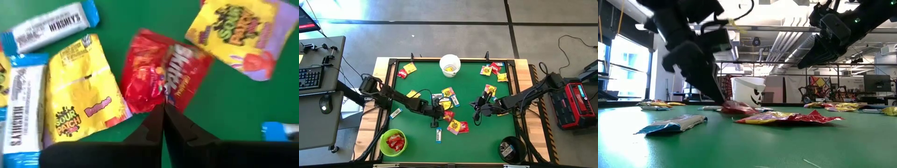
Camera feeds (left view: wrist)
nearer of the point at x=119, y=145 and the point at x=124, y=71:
The point at x=119, y=145.
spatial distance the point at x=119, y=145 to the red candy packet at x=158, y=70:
84 mm.
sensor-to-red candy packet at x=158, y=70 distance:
114 mm.
